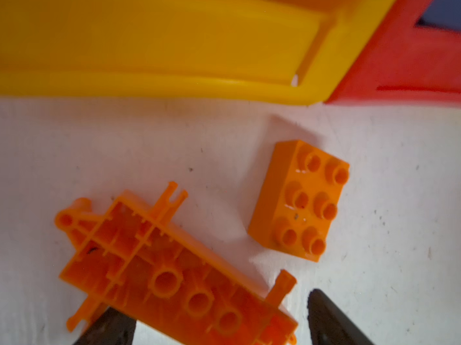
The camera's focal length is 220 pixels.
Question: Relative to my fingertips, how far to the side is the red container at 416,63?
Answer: right: 7.5 cm

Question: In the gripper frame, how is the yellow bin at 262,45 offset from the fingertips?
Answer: right: 1.4 cm / up: 9.3 cm / forward: 1.4 cm

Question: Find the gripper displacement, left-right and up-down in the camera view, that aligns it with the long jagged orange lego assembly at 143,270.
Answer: left: 2.6 cm / up: 2.5 cm

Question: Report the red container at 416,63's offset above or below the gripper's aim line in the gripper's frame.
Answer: up: 8.8 cm

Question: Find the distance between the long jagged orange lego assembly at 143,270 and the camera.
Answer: 7.9 cm

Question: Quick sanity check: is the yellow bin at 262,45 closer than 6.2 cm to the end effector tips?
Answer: no

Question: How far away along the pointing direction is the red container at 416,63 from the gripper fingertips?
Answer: 3.0 cm

